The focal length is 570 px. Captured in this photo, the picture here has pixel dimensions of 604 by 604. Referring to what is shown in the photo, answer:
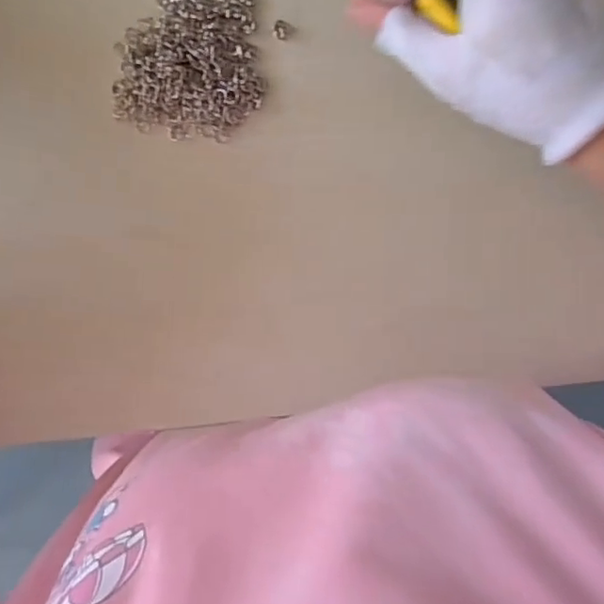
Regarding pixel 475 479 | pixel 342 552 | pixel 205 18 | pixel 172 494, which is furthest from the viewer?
pixel 205 18

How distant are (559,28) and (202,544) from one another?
0.811 feet

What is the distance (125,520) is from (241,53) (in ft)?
0.773

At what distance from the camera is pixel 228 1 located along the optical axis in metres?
0.287

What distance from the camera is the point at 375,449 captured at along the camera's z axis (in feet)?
0.797

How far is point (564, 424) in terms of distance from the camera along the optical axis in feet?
0.838

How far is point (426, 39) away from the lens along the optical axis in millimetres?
253

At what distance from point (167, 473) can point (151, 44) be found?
0.216 metres

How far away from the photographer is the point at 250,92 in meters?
0.297

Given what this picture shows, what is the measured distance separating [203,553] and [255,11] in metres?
0.261

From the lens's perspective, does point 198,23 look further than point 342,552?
Yes

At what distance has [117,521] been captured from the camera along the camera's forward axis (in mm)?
243

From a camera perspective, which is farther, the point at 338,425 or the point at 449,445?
the point at 338,425

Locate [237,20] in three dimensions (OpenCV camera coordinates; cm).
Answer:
(-3.5, -15.0, 29.1)

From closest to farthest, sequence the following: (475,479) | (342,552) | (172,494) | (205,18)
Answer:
(342,552) < (475,479) < (172,494) < (205,18)

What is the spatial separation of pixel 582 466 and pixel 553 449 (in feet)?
0.036

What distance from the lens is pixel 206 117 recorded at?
0.296m

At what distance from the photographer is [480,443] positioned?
0.237 metres

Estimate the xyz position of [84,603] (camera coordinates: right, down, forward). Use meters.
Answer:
(-0.083, 0.112, 0.213)

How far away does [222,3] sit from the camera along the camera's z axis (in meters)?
0.287

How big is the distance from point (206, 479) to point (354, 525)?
0.261 ft

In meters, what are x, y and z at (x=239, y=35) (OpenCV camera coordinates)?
(-0.035, -0.143, 0.293)
